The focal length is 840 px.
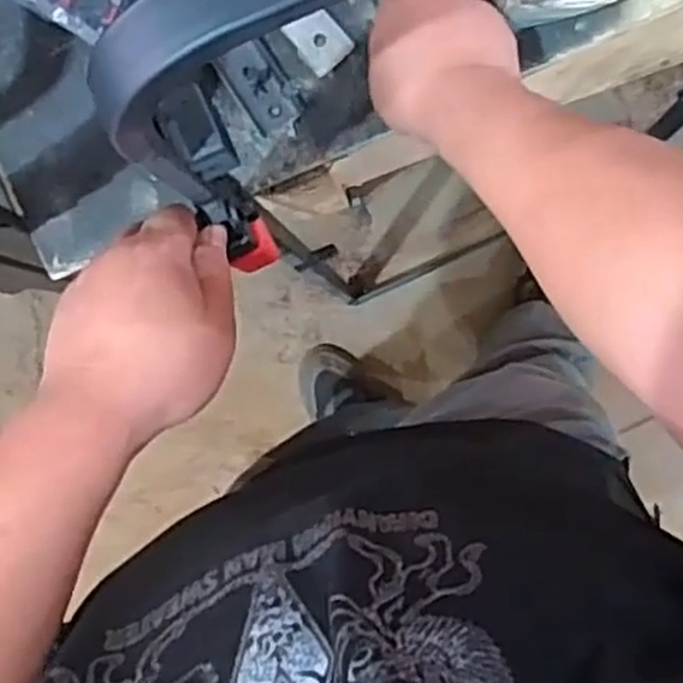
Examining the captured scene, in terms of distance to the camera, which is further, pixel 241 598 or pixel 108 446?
pixel 108 446

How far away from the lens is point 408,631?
0.31 m

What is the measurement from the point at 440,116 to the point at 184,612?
279 millimetres

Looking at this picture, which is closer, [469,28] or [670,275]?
[670,275]

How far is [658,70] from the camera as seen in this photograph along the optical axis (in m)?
1.30

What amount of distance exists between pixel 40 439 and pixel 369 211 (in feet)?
3.40

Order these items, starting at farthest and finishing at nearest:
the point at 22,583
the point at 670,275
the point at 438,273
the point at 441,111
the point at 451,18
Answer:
1. the point at 438,273
2. the point at 451,18
3. the point at 441,111
4. the point at 22,583
5. the point at 670,275

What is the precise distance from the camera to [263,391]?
1404mm

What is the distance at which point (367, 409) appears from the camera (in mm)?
1290

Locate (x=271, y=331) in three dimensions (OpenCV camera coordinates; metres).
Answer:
(-0.113, -0.021, 1.392)

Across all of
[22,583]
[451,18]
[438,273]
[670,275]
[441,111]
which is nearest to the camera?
[670,275]

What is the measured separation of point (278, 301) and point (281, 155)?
0.80 m

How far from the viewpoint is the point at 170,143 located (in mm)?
397

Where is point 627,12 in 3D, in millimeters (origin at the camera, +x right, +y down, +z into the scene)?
(212, -244, 587)

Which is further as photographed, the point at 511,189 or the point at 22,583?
the point at 511,189

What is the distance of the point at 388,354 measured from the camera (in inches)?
54.77

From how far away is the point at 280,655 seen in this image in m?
0.32

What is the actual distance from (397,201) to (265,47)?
0.79 meters

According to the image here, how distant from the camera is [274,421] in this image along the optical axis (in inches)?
55.22

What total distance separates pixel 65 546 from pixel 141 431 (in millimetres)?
56

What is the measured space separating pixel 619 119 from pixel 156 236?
117.5cm

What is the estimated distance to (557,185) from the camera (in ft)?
1.23

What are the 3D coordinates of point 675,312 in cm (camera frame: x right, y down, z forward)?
(13.1, -1.2, 32.3)
